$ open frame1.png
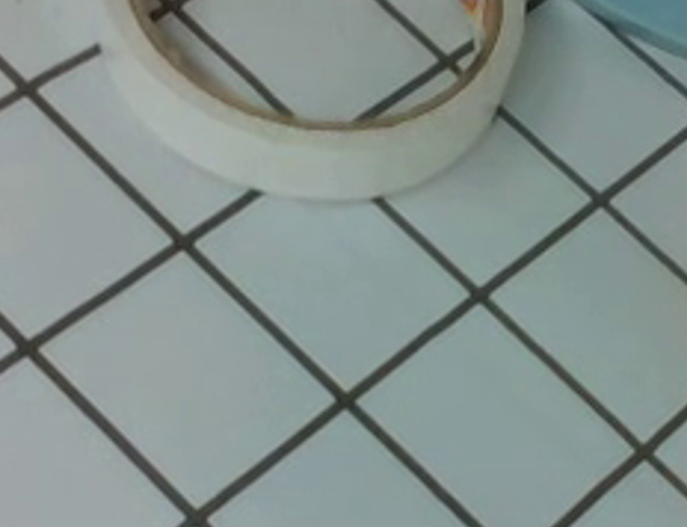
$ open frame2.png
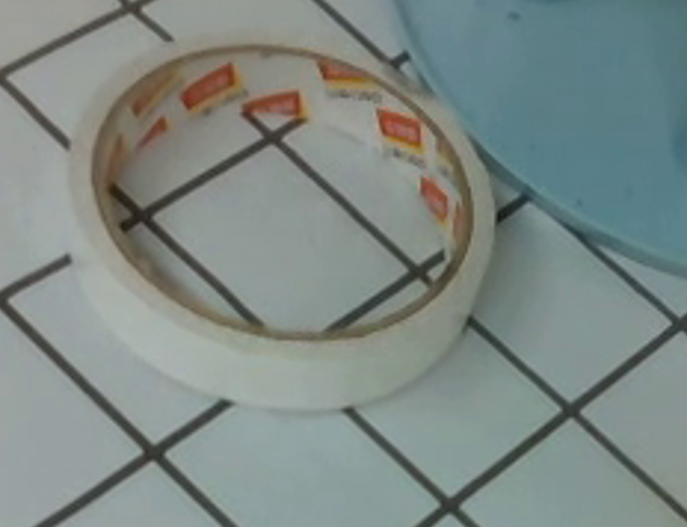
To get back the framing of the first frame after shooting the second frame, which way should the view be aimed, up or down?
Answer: down
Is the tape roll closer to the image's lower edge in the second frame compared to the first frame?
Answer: yes
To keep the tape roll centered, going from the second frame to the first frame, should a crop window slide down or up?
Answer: up
